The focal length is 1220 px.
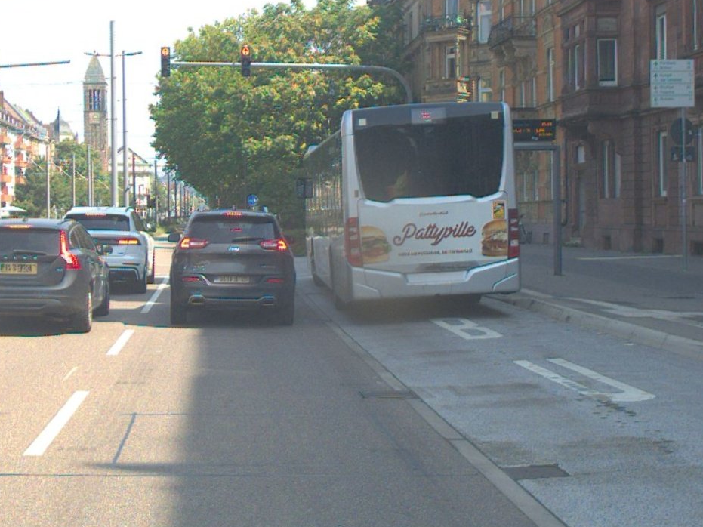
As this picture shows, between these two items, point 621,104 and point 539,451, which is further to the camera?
point 621,104

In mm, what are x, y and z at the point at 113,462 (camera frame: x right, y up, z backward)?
(-1511, -1206, -7702)

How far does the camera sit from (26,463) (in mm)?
7648

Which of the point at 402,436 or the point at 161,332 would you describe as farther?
the point at 161,332

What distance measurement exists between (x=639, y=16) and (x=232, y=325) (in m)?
25.3

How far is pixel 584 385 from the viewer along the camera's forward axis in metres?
10.9

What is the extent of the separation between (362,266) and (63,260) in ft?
14.1

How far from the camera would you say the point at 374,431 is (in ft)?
29.9

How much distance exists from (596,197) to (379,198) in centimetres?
2671

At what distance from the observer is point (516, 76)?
54.4 meters

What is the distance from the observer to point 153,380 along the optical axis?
11.6m

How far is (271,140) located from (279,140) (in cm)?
134

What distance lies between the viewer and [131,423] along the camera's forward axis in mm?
9259

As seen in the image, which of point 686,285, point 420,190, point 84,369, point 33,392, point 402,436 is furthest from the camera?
point 686,285

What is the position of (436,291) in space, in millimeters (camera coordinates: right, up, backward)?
(1210, -381, -17718)

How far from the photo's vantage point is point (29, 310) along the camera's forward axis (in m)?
15.5

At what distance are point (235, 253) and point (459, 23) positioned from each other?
58.0 m

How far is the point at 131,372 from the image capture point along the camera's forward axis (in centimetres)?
1204

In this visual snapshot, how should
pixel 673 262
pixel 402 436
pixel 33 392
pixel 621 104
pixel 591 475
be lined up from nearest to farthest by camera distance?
1. pixel 591 475
2. pixel 402 436
3. pixel 33 392
4. pixel 673 262
5. pixel 621 104

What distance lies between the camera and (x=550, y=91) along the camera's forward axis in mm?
49601

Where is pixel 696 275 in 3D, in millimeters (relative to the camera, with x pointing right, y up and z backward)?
(7115, -224, -26012)

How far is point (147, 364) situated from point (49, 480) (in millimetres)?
5713

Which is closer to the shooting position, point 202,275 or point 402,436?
point 402,436
